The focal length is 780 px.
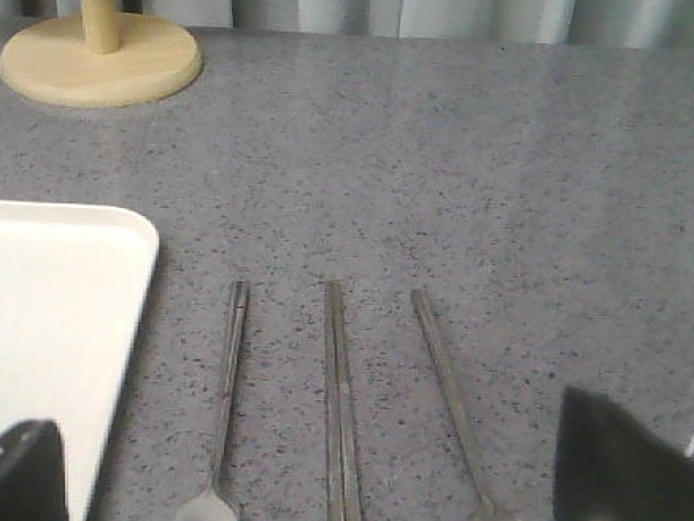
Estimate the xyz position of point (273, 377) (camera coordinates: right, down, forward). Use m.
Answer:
(-0.034, 0.054, 0.359)

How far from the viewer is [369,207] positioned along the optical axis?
47.2 cm

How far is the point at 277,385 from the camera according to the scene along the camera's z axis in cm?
35.6

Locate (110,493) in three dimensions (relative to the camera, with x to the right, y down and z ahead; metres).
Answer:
(-0.093, 0.092, 0.305)

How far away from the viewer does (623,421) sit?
107 mm

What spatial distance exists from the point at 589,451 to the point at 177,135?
0.453m

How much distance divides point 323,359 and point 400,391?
1.57 inches

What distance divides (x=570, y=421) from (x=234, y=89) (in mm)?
502

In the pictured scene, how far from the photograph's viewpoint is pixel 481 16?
672 mm

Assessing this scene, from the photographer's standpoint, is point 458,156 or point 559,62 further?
point 559,62

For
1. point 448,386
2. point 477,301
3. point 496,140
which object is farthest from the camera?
point 496,140

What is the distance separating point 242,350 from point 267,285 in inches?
1.93

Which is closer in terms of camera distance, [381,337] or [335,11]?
[381,337]

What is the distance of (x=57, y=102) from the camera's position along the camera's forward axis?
21.18 inches

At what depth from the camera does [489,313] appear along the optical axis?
0.405 m

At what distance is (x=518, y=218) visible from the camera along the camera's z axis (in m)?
0.475

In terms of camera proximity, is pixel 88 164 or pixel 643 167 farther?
pixel 643 167

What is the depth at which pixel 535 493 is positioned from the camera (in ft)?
1.059

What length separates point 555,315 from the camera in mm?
408

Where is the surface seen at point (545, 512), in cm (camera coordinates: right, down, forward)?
(7.8, 9.9, 31.7)

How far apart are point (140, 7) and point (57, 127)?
19.5 cm

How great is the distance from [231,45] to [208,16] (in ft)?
0.140

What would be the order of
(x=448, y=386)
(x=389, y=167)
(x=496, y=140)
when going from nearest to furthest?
(x=448, y=386), (x=389, y=167), (x=496, y=140)
